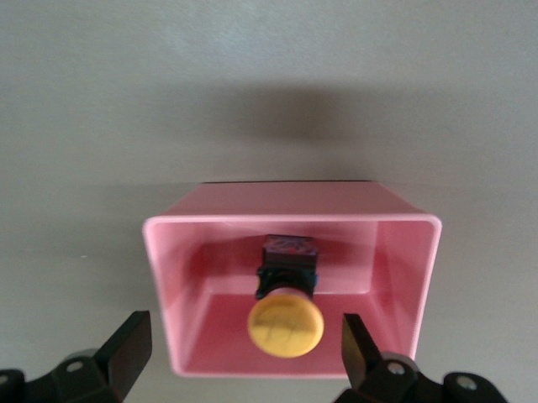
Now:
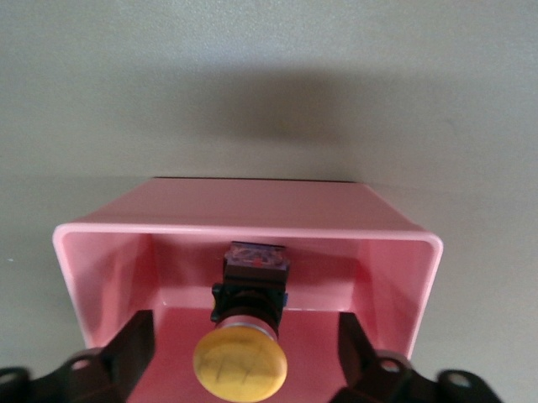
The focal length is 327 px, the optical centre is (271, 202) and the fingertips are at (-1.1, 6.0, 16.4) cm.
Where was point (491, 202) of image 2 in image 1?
[488, 194]
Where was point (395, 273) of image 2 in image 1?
[405, 252]
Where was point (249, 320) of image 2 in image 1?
[290, 290]
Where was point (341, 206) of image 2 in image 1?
[360, 198]
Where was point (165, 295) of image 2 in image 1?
[211, 284]
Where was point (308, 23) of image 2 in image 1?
[327, 54]
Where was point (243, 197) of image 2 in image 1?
[280, 195]
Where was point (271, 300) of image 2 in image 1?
[306, 278]
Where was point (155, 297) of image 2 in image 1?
[203, 285]
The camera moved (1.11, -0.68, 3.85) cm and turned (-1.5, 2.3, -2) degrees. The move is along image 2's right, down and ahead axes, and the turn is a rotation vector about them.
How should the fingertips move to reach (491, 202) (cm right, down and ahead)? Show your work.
In image 1: (488, 194)
Lens distortion: small
Corrected for the turn = (488, 194) rotated by (1.5, -2.3, 2) degrees = (470, 193)
Parallax in x = 470 - 491 = -21 px
Pixels from centre = 470 - 271 = 199 px
Depth = (focal length * move right - pixels from centre * move ahead) / parallax = (327 * 1.11 - 199 * 3.85) / (-21) = (362.97 - 766.15) / (-21) = -403.18 / (-21) = 19.2 cm
Right of the camera ~ 13.1 cm
Down from the camera ~ 0.0 cm
Offset = (right, down, depth) - fingertips = (13.1, 0.0, 19.2) - (-1.1, 6.0, 16.4) = (14.2, -6.0, 2.8) cm
Between the fingers? no
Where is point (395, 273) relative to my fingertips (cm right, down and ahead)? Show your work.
In image 1: (405, 252)
Lens distortion: small
Corrected for the turn = (405, 252) rotated by (1.5, -2.3, 2) degrees = (388, 247)
Parallax in y = 247 - 273 = -26 px
Pixels from centre = 247 - 202 = 45 px
Depth = (focal length * move down - pixels from centre * move ahead) / parallax = (327 * (-0.68) - 45 * 3.85) / (-26) = (-222.36 - 173.25) / (-26) = -395.61 / (-26) = 15.2 cm
Right of the camera = (x - centre x) * depth / focal length = (395 - 271) * 15.2 / 327 = 5.8 cm
Down from the camera = (y - centre y) * depth / focal length = (273 - 202) * 15.2 / 327 = 3.3 cm
Offset = (right, down, depth) - fingertips = (5.8, 3.3, 15.2) - (-1.1, 6.0, 16.4) = (6.9, -2.7, -1.2) cm
Between the fingers? no
